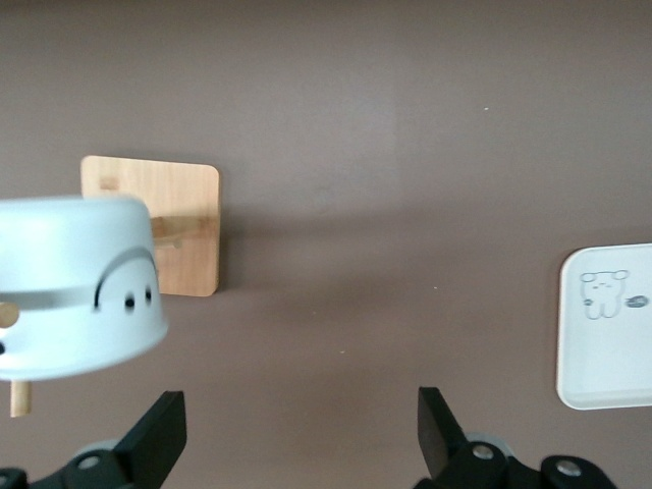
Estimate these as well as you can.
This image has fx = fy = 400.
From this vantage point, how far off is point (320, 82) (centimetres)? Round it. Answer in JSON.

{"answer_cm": 45}

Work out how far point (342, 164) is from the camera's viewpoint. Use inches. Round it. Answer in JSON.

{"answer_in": 18}

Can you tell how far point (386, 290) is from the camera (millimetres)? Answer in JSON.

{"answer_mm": 496}

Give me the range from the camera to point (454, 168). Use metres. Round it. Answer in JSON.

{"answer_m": 0.47}

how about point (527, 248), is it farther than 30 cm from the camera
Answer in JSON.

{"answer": true}

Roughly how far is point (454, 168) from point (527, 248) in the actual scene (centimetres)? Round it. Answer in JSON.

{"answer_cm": 14}

